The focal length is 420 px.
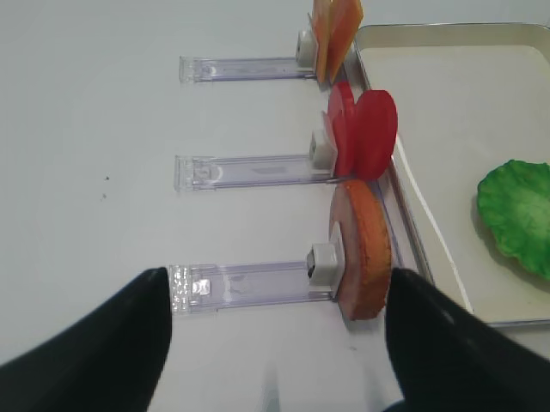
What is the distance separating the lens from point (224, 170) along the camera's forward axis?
400mm

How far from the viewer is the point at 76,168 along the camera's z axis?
39.5 cm

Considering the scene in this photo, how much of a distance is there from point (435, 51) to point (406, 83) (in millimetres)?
70

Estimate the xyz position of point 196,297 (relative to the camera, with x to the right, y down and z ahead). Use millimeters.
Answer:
(-61, 85, 326)

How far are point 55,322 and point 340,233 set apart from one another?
8.61 inches

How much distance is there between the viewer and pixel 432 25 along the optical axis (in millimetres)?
508

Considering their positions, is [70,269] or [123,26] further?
[123,26]

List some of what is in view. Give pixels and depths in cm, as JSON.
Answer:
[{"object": "tomato slices", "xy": [369, 132], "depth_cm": 34.0}, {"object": "bun", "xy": [365, 252], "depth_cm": 25.1}]

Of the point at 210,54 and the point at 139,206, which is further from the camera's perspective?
the point at 210,54

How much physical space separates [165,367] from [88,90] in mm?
306

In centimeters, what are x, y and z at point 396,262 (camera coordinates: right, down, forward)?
(10.0, 6.2, 34.9)

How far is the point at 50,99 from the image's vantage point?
446 mm

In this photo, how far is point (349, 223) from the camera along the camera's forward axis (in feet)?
0.90

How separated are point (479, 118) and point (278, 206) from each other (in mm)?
240

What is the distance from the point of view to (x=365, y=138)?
340mm

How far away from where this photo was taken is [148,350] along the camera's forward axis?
0.336ft

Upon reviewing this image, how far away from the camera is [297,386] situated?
0.29m

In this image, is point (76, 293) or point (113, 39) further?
point (113, 39)
